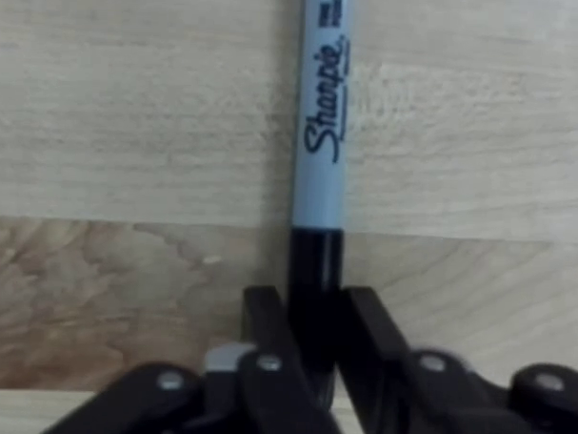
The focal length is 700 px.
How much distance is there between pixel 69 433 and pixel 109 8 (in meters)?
0.104

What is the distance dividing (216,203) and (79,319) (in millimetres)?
44

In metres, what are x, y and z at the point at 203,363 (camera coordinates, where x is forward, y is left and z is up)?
(0.173, 0.022, -0.037)

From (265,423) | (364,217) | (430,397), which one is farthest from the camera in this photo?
(364,217)

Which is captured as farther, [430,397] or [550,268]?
[550,268]

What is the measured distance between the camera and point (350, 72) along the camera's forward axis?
0.588ft

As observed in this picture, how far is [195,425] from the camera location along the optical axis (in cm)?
11.5

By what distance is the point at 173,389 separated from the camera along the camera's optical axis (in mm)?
114

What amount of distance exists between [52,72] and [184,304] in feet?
0.210

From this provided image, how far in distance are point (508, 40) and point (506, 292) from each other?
64 mm

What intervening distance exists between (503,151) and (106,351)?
113mm

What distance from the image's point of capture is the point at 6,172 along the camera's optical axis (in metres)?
0.159

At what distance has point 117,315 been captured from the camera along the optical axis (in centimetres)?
16.7

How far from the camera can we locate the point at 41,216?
16.1 cm

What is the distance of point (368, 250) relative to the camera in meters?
0.182

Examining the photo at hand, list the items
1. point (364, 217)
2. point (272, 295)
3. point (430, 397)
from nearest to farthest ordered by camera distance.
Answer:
point (430, 397), point (272, 295), point (364, 217)

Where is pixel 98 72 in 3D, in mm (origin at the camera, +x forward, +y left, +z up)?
(164, 45, 34)

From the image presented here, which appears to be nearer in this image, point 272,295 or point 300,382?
point 300,382

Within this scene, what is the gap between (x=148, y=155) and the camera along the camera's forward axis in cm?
16.7

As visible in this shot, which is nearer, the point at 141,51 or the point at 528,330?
the point at 141,51

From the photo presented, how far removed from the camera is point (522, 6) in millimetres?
189

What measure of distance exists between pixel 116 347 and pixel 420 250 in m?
0.081

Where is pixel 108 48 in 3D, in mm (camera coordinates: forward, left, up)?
(164, 43, 40)
